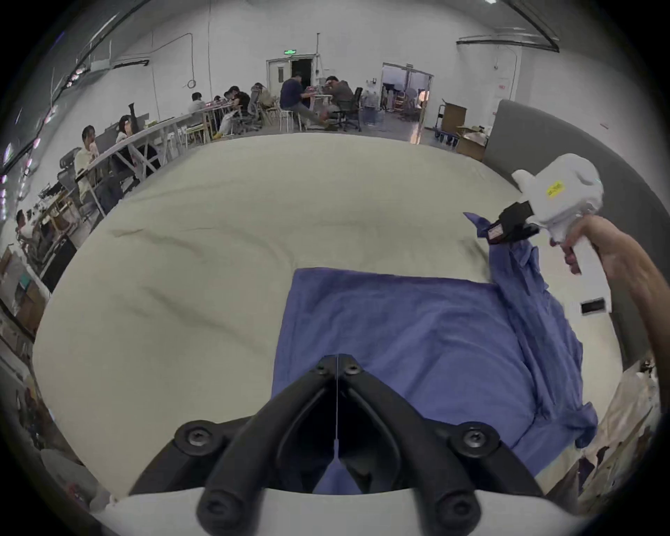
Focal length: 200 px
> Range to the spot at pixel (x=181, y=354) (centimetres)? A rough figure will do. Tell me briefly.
Looks like 18 cm.
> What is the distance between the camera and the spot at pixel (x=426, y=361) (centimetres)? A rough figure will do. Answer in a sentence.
I'd estimate 20 cm.
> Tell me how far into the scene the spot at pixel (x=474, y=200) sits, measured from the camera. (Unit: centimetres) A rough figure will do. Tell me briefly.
Approximately 50 cm.
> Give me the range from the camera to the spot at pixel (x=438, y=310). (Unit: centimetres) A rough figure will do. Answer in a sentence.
Its depth is about 24 cm.
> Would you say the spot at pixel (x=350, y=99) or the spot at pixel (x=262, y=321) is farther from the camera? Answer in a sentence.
I think the spot at pixel (x=350, y=99).
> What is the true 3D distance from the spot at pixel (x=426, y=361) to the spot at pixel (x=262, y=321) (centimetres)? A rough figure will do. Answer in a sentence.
That's roughly 20 cm.
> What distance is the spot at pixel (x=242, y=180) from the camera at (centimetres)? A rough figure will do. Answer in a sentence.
It's 49 cm away.
